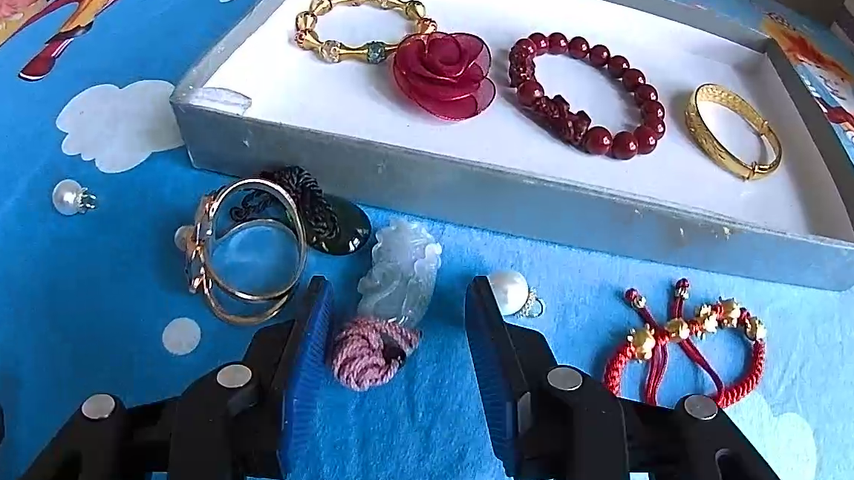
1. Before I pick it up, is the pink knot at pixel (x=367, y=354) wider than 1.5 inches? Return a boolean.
False
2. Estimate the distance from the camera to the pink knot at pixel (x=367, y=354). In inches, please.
4.4 inches
